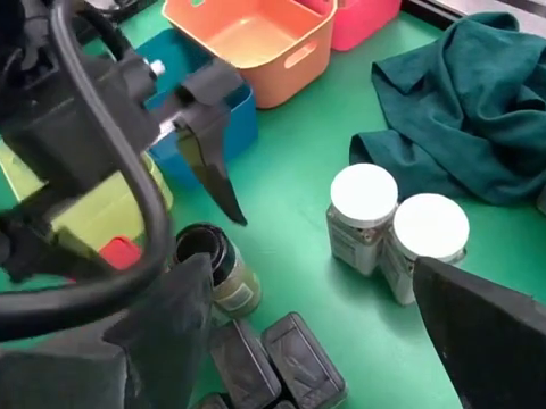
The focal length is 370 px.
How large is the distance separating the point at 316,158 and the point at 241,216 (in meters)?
0.177

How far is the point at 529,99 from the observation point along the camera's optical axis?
32.6 cm

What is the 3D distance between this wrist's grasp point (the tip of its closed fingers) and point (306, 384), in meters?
0.146

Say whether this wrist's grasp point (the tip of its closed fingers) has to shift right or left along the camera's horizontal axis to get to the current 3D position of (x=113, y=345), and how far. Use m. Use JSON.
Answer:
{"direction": "left", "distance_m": 0.038}

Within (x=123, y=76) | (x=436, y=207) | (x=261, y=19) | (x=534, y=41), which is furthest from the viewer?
(x=261, y=19)

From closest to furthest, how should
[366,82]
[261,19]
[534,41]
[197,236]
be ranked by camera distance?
[197,236], [534,41], [366,82], [261,19]

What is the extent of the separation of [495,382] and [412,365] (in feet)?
0.795

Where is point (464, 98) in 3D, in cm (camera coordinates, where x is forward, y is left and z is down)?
(34.1, -18.0, -10.0)

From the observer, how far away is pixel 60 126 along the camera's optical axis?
0.147m

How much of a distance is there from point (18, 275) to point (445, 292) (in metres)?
0.195

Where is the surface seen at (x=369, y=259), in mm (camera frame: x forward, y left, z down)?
(293, -77, 44)

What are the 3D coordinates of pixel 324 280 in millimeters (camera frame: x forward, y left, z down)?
(338, -48, 69)

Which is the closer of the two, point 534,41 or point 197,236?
point 197,236

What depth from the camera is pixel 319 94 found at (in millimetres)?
457

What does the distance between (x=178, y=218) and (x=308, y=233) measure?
0.477ft

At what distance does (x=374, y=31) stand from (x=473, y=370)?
0.505 m

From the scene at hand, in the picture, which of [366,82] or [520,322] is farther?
[366,82]

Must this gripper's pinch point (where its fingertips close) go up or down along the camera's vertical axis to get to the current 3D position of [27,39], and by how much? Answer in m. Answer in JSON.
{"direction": "up", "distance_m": 0.095}

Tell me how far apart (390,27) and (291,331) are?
43.5cm

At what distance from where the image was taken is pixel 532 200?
334mm

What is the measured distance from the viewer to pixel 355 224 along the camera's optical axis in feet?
0.817

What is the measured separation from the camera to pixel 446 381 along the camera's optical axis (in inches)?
10.95

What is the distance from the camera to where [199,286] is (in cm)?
9.3

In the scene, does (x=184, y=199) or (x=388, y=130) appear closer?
(x=388, y=130)

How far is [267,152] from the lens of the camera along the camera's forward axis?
426 mm

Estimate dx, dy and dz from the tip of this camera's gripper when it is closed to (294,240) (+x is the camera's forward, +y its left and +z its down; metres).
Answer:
(0.255, -0.009, 0.016)

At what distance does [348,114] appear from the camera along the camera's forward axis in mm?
431
